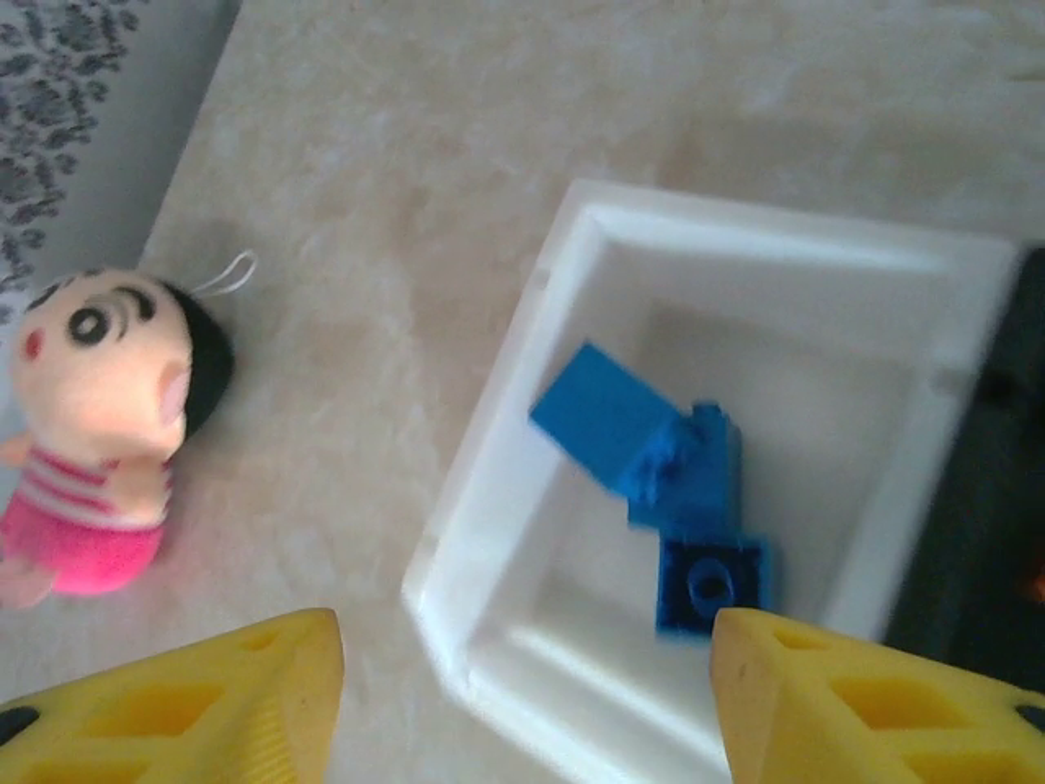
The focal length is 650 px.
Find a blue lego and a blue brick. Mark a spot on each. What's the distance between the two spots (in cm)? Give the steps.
Blue lego: at (709, 575), depth ≈ 19.3 cm
Blue brick: at (600, 412), depth ≈ 19.6 cm
Offset in the image plane ≈ 5.9 cm
Depth offset = 19.6 - 19.3 = 0.3 cm
Total distance = √(offset in the image plane² + depth offset²) = √(5.9² + 0.3²) = 5.9 cm
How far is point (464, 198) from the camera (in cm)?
33.0
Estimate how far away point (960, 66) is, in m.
0.233
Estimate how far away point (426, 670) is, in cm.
27.6
